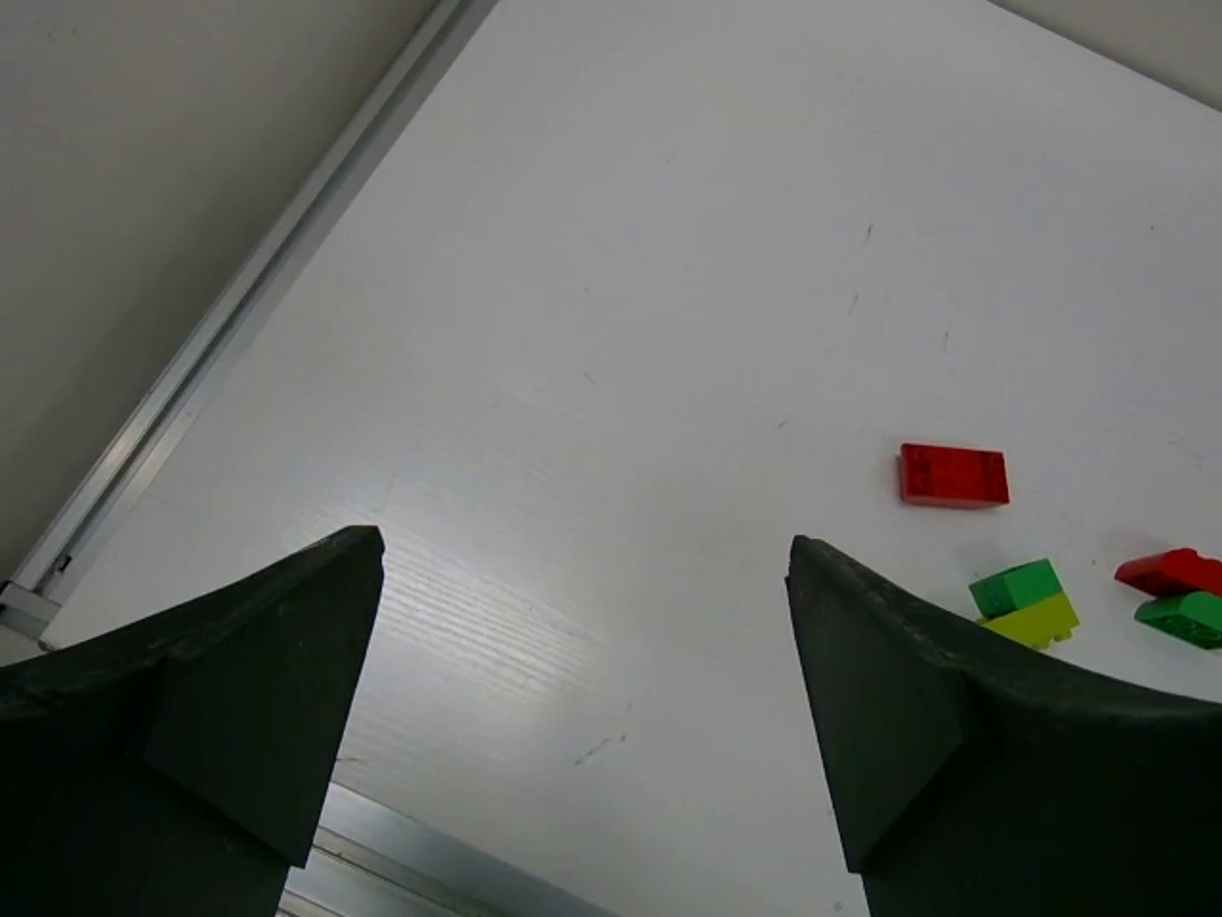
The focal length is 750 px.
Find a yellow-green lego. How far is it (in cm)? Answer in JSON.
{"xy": [1045, 621], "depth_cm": 39.3}
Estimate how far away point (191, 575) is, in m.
0.369
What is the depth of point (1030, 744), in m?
0.064
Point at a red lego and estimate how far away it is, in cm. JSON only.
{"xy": [940, 476], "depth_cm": 42.5}
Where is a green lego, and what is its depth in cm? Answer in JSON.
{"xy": [1024, 583], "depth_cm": 39.9}
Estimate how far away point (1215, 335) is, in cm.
51.1
